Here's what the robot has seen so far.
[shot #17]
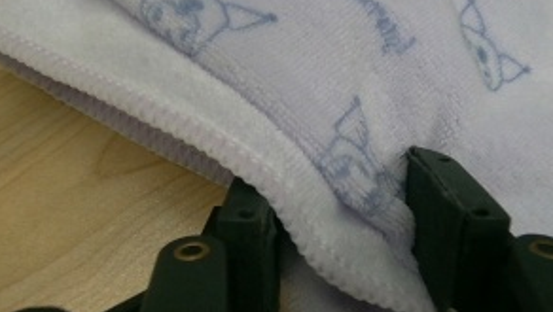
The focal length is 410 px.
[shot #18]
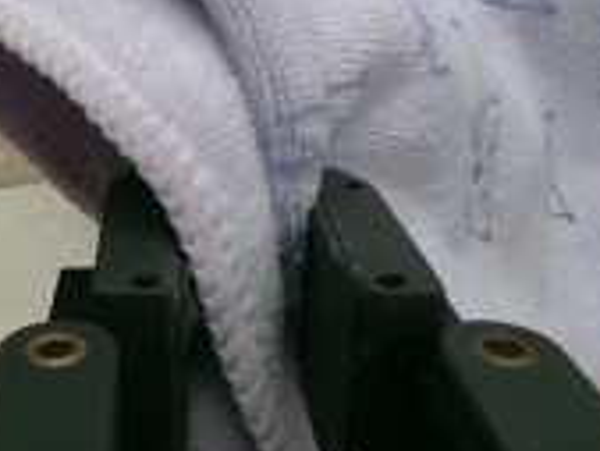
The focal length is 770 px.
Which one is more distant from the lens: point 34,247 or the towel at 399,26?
Point 34,247.
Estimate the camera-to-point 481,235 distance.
~150 millimetres.
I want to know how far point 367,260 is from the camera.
~83 millimetres.
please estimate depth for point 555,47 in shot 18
~184 millimetres.
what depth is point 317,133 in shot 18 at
~95 millimetres.
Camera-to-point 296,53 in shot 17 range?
~89 millimetres.
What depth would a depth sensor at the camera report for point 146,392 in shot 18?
~77 millimetres.
